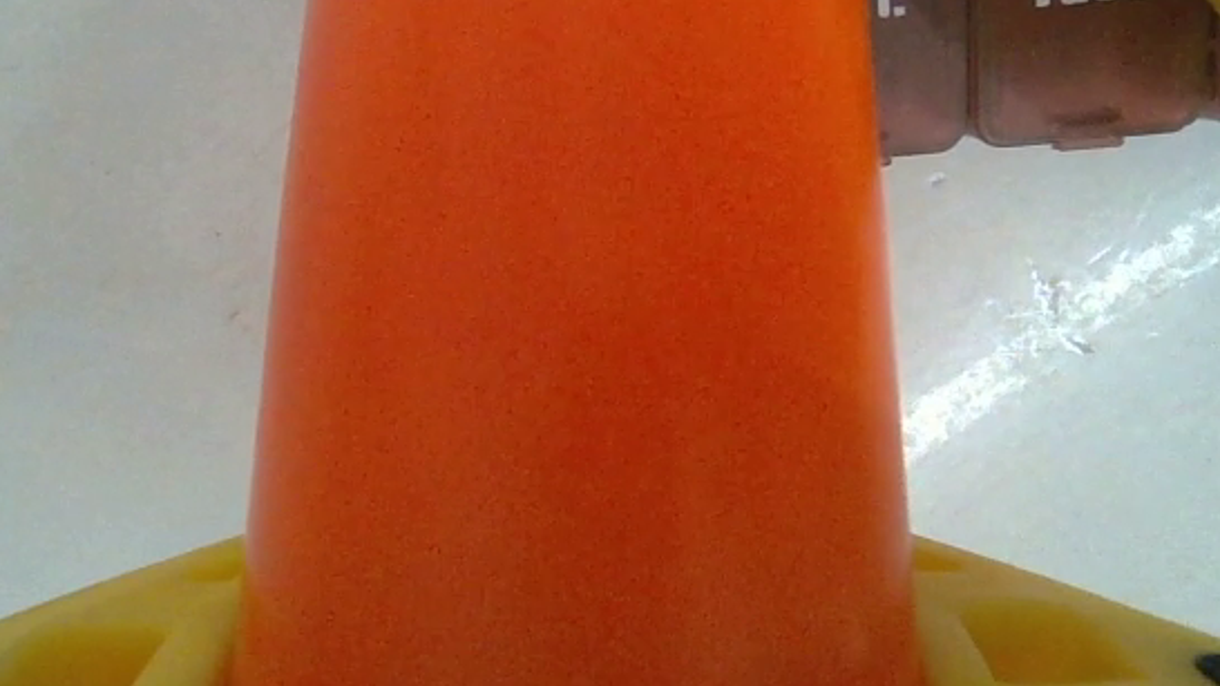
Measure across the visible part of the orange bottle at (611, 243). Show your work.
Actual size: about 4.9 cm
Edges: (278, 243), (883, 243)
Size in pixels = 883 - 278 = 605 px
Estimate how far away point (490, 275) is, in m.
0.061
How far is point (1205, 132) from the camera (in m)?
0.128
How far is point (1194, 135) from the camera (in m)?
0.128
